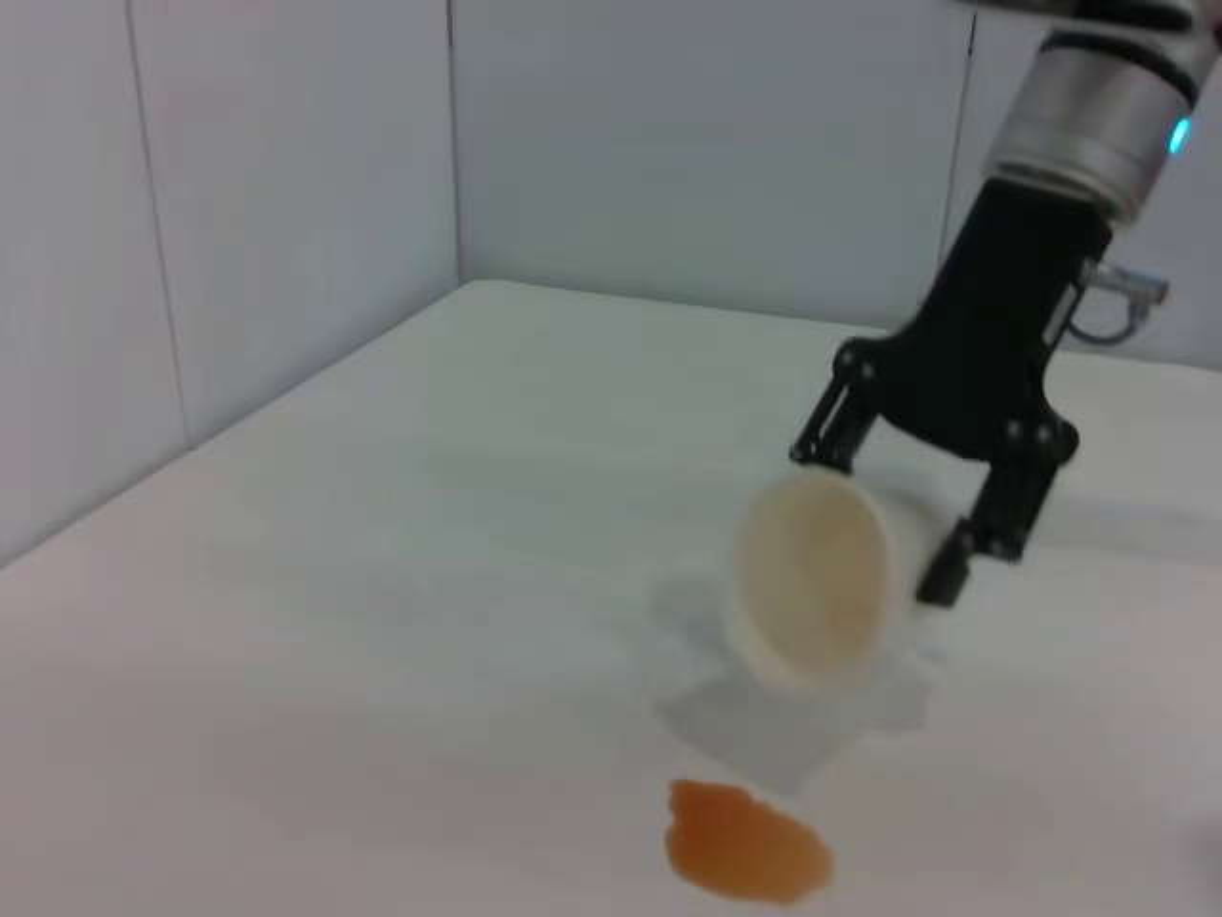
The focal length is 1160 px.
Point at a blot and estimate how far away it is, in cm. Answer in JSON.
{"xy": [749, 843], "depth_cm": 39.2}
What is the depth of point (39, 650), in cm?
46.9
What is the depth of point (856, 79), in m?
0.799
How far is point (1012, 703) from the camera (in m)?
0.471
